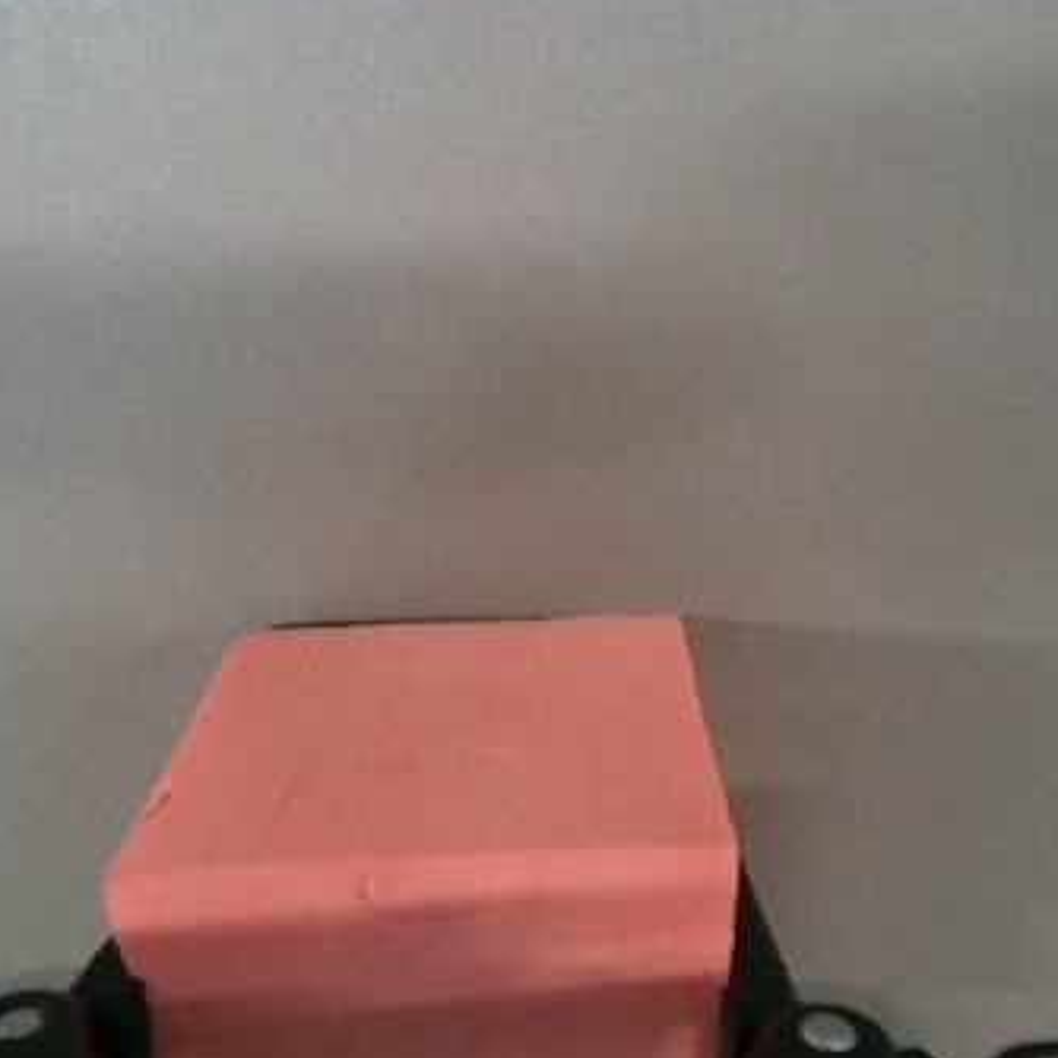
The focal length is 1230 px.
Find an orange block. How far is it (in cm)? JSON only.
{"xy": [422, 882], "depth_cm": 11.5}
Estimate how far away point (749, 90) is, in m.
0.143
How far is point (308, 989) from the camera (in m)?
0.118
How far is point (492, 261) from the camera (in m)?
0.153
